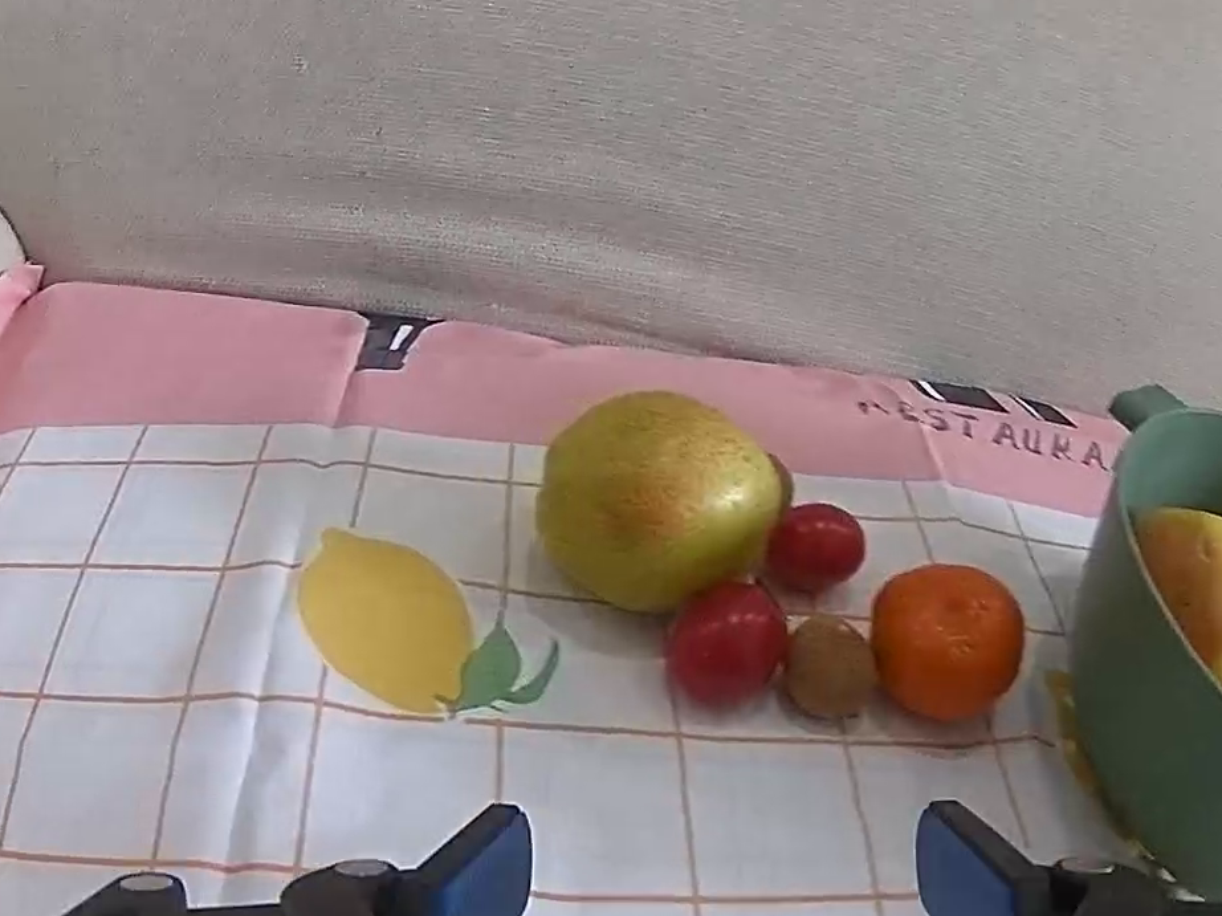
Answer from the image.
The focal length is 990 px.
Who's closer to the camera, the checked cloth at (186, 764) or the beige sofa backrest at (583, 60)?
The checked cloth.

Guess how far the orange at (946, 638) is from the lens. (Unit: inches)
Around 10.6 inches.

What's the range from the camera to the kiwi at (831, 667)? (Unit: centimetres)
Around 27.2 centimetres.

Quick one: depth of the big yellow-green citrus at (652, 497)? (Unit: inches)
Around 10.2 inches.

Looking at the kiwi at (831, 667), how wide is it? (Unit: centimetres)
Around 2.6 centimetres.

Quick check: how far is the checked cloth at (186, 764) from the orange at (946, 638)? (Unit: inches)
Around 8.1 inches.

